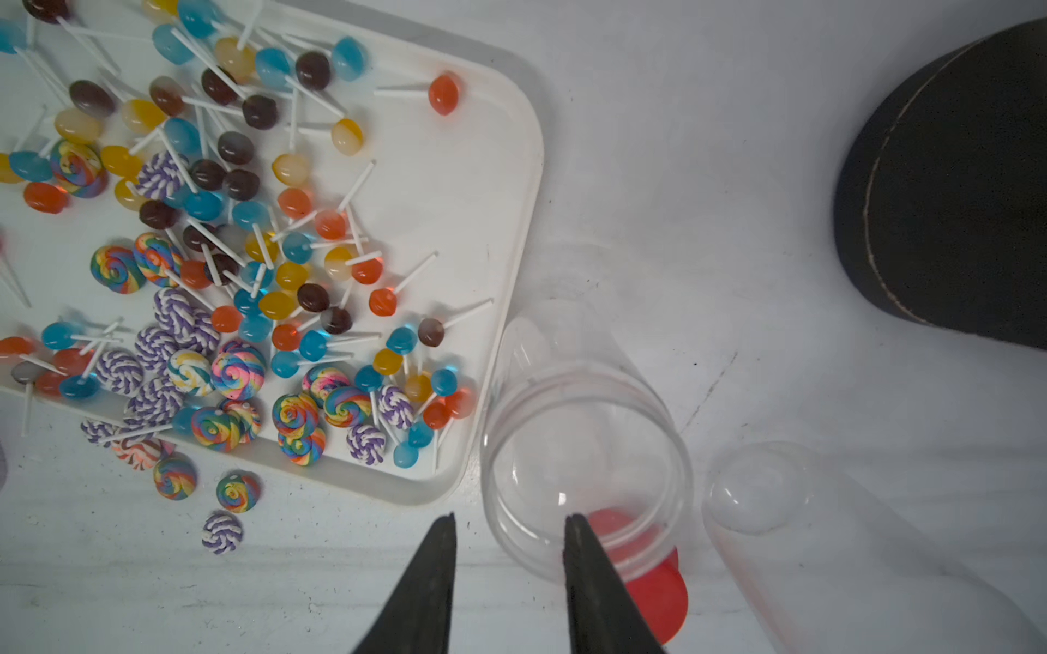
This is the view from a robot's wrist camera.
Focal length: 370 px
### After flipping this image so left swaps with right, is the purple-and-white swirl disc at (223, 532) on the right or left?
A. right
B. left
A

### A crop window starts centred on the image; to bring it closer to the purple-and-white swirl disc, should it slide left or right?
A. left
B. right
A

